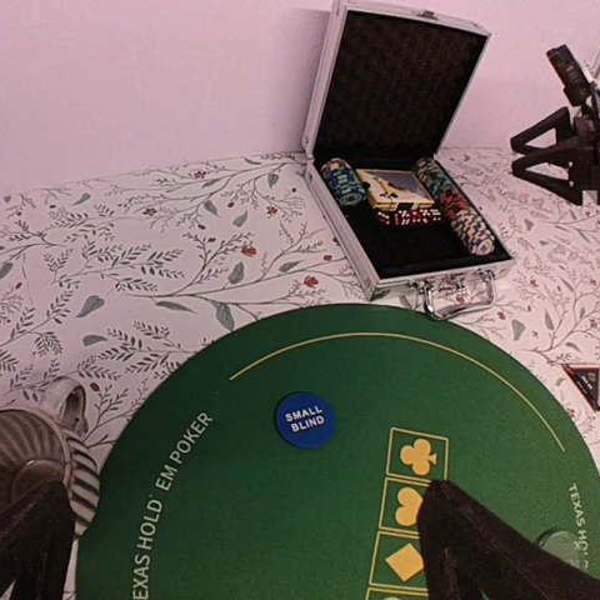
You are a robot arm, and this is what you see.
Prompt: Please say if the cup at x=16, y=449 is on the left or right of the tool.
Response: left

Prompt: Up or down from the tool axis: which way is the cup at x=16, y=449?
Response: down

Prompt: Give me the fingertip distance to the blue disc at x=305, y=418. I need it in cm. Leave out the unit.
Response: 25

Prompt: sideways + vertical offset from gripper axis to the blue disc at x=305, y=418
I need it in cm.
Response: right: 5, then down: 15

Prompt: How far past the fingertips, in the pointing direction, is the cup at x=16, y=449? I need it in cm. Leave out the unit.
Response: 13

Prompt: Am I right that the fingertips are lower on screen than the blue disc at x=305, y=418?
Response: yes

